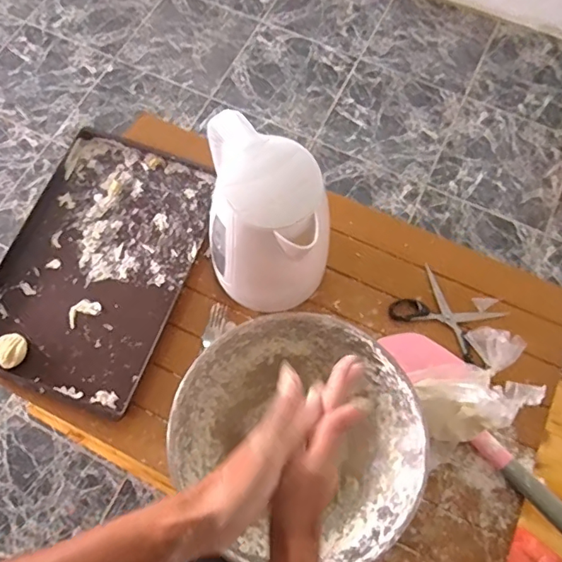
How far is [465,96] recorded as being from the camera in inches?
68.41

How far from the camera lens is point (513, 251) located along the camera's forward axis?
156.1 centimetres

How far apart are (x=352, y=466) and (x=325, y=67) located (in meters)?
1.537

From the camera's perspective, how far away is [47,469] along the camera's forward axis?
4.275 ft

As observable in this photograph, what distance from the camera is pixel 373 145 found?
1674 millimetres

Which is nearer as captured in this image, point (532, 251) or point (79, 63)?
point (532, 251)

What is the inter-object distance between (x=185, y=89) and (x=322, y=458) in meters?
1.619

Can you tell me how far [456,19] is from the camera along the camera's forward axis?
1.834 meters

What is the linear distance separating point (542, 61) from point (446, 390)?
1.636 m

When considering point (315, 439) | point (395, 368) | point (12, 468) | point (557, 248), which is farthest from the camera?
point (557, 248)

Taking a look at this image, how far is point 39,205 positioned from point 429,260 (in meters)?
0.556

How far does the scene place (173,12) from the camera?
1.871 metres

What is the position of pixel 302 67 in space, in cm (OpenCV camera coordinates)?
(7.5, -75.6, 178.7)

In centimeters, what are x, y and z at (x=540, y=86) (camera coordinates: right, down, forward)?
(87.5, -65.7, 173.6)

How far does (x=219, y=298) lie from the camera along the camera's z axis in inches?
26.89

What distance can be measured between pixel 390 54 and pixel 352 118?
0.305 metres

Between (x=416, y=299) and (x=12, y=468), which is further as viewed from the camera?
(x=12, y=468)

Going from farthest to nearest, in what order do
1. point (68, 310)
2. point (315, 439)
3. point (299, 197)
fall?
point (68, 310)
point (299, 197)
point (315, 439)

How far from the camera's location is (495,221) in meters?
1.562

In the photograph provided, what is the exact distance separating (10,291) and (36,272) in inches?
1.60

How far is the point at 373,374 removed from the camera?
589mm

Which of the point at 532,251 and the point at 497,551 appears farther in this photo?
the point at 532,251

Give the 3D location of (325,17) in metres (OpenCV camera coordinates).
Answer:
(0.160, -0.965, 1.850)
